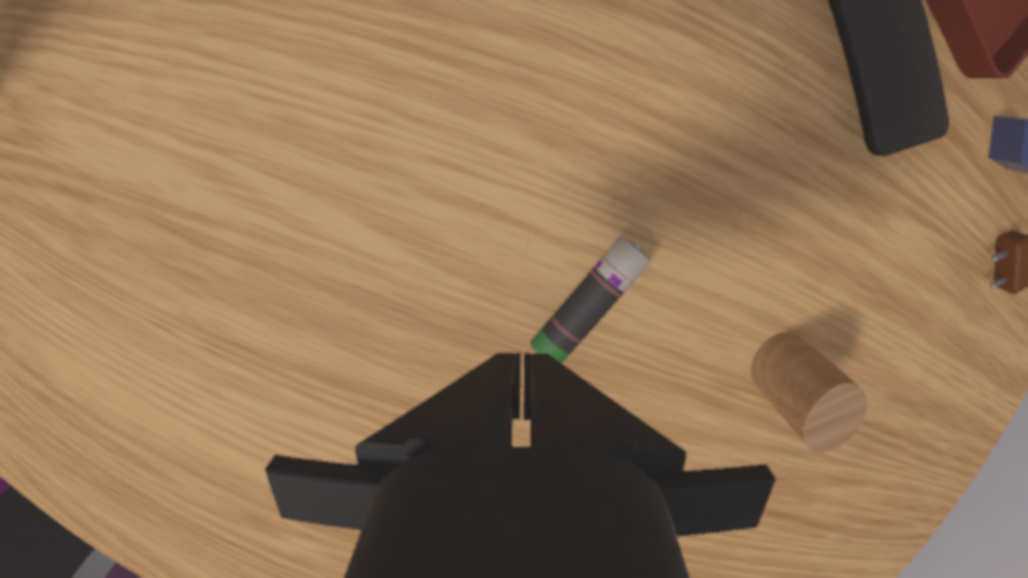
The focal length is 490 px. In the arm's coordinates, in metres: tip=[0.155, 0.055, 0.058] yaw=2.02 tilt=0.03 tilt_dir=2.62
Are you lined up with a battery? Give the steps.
Battery: pixel (591, 299)
Spot straight below the gripper: (519, 276)
Offset right in the image ≈ 0.031 m
Offset up in the image ≈ -0.005 m
Image right, in the arm's axes = (cos(yaw), sin(yaw)) = (cos(2.02), sin(2.02)) = (-0.434, 0.901)
Image up, in the arm's axes = (-sin(yaw), cos(yaw)) = (-0.901, -0.434)
Move = offset right × image right + offset up × image up = 0.031 × (-0.434, 0.901) + (-0.005) × (-0.901, -0.434) = (-0.009, 0.030) m
New position = tip + move = (0.155, 0.055) + (-0.009, 0.030) = (0.146, 0.085) m
Length of the move = √((-0.009)² + 0.030²) = 0.031 m
Lined up (within 0.02 m)? 0.031 ≥ 0.02, so no
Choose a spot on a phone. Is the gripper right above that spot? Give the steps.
Phone: pixel (892, 73)
Spot straight below the gripper: (519, 276)
Offset right in the image ≈ 0.191 m
Offset up in the image ≈ 0.115 m
Image right, in the arm's axes = (cos(yaw), sin(yaw)) = (cos(2.02), sin(2.02)) = (-0.434, 0.901)
Image up, in the arm's axes = (-sin(yaw), cos(yaw)) = (-0.901, -0.434)
Move = offset right × image right + offset up × image up = 0.191 × (-0.434, 0.901) + 0.115 × (-0.901, -0.434) = (-0.187, 0.122) m
New position = tip + move = (0.155, 0.055) + (-0.187, 0.122) = (-0.032, 0.177) m
Length of the move = √((-0.187)² + 0.122²) = 0.223 m
Lined up (within 0.02 m)? 0.223 ≥ 0.02, so no
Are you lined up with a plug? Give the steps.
Plug: pixel (1011, 262)
Spot straight below the gripper: (519, 276)
Offset right in the image ≈ 0.322 m
Offset up in the image ≈ 0.021 m
Image right, in the arm's axes = (cos(yaw), sin(yaw)) = (cos(2.02), sin(2.02)) = (-0.434, 0.901)
Image up, in the arm's axes = (-sin(yaw), cos(yaw)) = (-0.901, -0.434)
Move = offset right × image right + offset up × image up = 0.322 × (-0.434, 0.901) + 0.021 × (-0.901, -0.434) = (-0.159, 0.281) m
New position = tip + move = (0.155, 0.055) + (-0.159, 0.281) = (-0.004, 0.336) m
Length of the move = √((-0.159)² + 0.281²) = 0.323 m
Lined up (within 0.02 m)? 0.323 ≥ 0.02, so no
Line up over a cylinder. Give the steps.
Cylinder: pixel (808, 392)
Spot straight below the gripper: (519, 276)
Offset right in the image ≈ 0.129 m
Offset up in the image ≈ -0.037 m
Image right, in the arm's axes = (cos(yaw), sin(yaw)) = (cos(2.02), sin(2.02)) = (-0.434, 0.901)
Image up, in the arm's axes = (-sin(yaw), cos(yaw)) = (-0.901, -0.434)
Move = offset right × image right + offset up × image up = 0.129 × (-0.434, 0.901) + (-0.037) × (-0.901, -0.434) = (-0.023, 0.132) m
New position = tip + move = (0.155, 0.055) + (-0.023, 0.132) = (0.132, 0.187) m
Length of the move = √((-0.023)² + 0.132²) = 0.134 m
Already lined up (within 0.02 m)? 0.134 ≥ 0.02, so no
